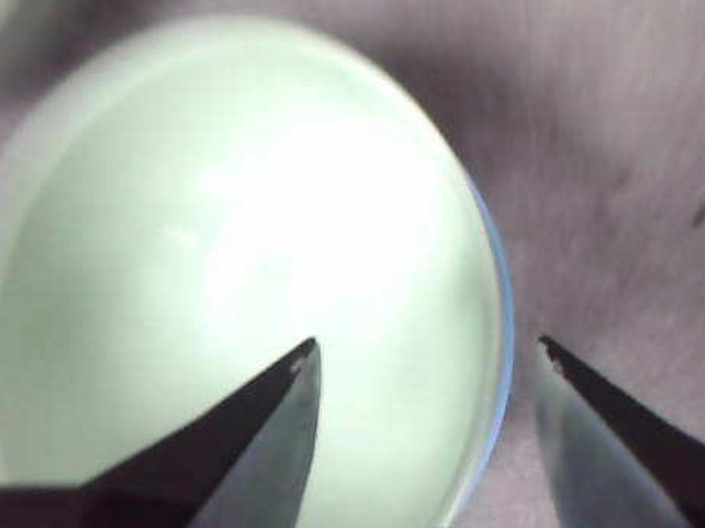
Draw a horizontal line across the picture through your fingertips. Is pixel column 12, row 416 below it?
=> yes
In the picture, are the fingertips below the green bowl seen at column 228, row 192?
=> yes
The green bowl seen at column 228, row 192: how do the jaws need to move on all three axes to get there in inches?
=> left 2.3, up 0.2, forward 3.2
